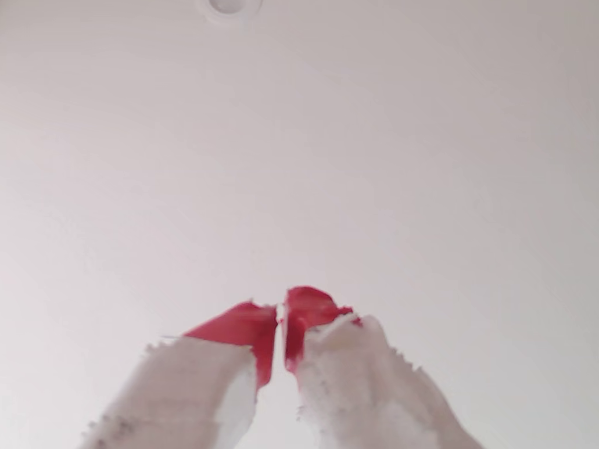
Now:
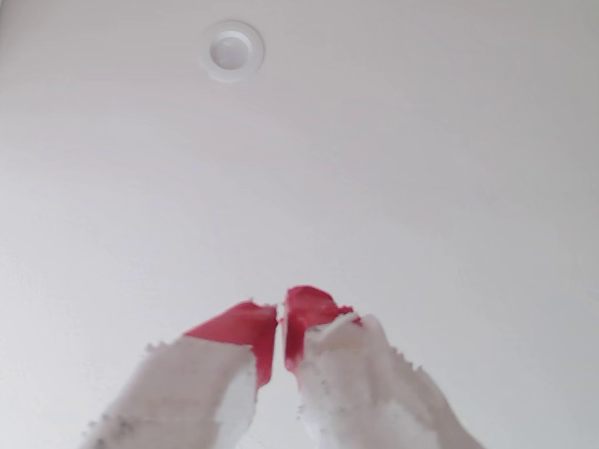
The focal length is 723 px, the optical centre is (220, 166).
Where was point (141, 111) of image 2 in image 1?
[139, 56]
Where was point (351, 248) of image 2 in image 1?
[351, 193]
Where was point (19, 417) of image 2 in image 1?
[19, 368]
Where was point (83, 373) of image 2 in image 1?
[83, 321]
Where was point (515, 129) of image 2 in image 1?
[515, 76]
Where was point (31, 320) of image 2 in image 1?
[30, 269]
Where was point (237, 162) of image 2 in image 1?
[236, 106]
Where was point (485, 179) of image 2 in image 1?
[486, 125]
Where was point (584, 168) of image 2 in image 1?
[585, 117]
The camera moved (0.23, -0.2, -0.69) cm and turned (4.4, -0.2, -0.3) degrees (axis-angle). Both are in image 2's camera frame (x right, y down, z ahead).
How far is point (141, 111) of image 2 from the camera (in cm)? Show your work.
In image 1: (139, 56)
Lens distortion: small
Corrected for the turn = (139, 56) rotated by (-4.4, 0.2, 0.3) degrees = (143, 112)
Shift in x = 143 - 141 = 2 px, too small to triangulate
Depth ≈ 153.8 cm
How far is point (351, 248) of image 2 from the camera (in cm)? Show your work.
In image 1: (351, 193)
Lens distortion: small
Corrected for the turn = (351, 193) rotated by (-4.4, 0.2, 0.3) degrees = (354, 250)
Shift in x = 354 - 351 = 3 px, too small to triangulate
Depth ≈ 146.4 cm
